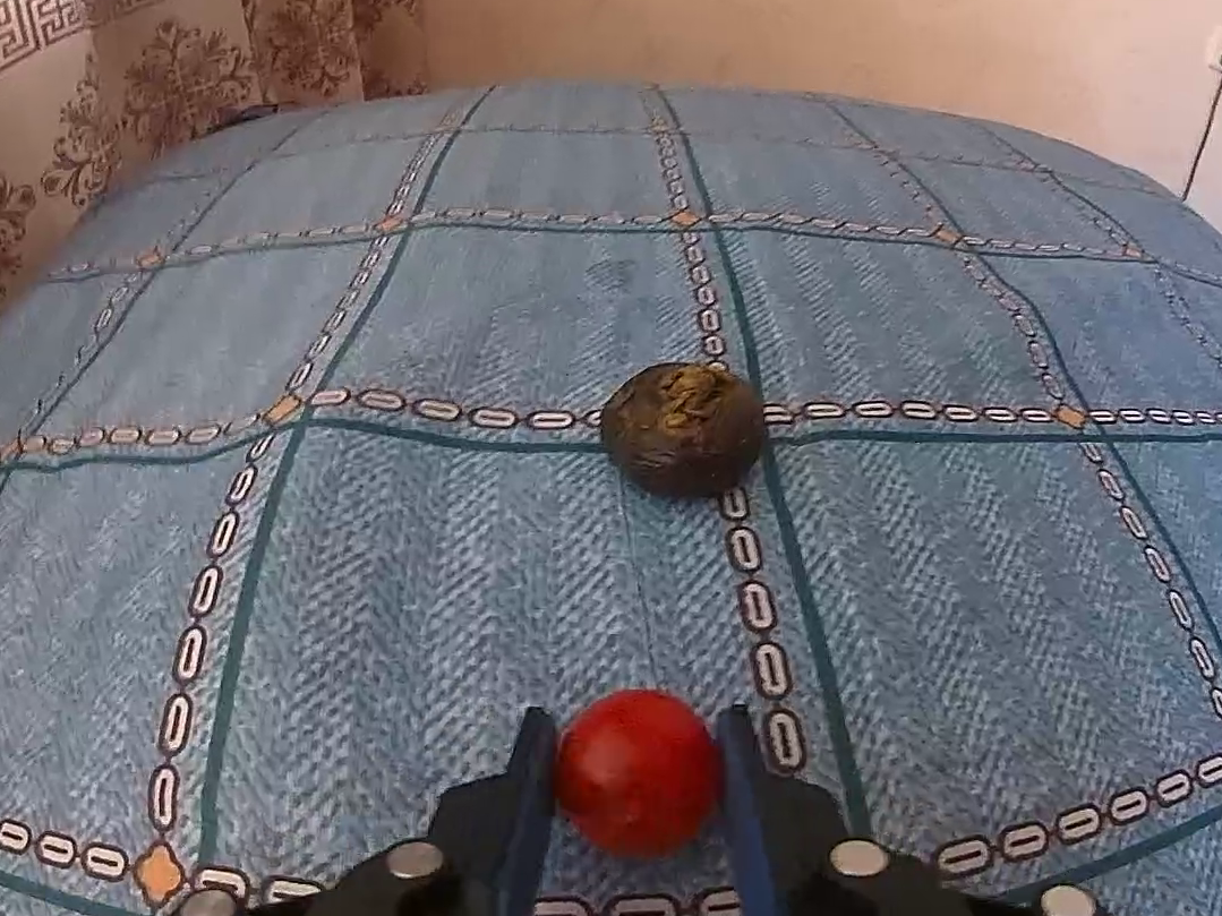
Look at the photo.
**Question:** If the two objects were actually the same size, which would look bigger in the image, the small red tomato at column 639, row 785 or the dark brown wrinkled fruit at column 684, row 443?
**Answer:** the small red tomato

**Question:** Suppose scene points in front of the lens get negative z values. Which object's z is the maximum of the two, the dark brown wrinkled fruit at column 684, row 443 or the small red tomato at column 639, row 785?
**Answer:** the small red tomato

